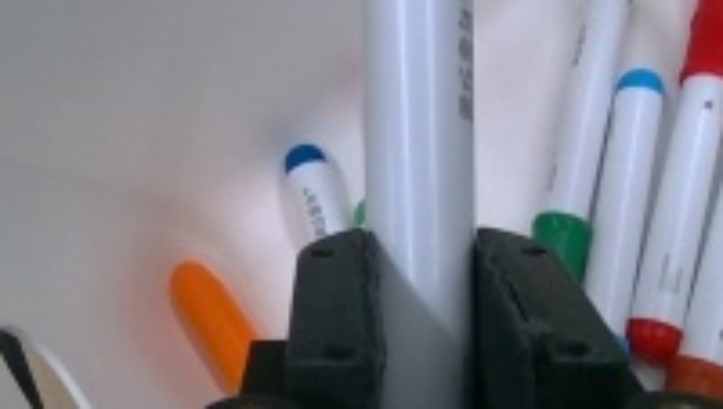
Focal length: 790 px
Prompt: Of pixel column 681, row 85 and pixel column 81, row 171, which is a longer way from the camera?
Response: Probably pixel column 681, row 85.

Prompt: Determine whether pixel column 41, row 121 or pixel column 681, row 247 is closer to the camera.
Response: Going with pixel column 41, row 121.

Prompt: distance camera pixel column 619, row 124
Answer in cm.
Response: Looks like 24.8 centimetres.

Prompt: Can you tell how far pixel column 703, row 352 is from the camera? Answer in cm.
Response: Pixel column 703, row 352 sits about 22.2 centimetres away.

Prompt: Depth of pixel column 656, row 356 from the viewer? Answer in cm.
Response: Looks like 22.6 centimetres.

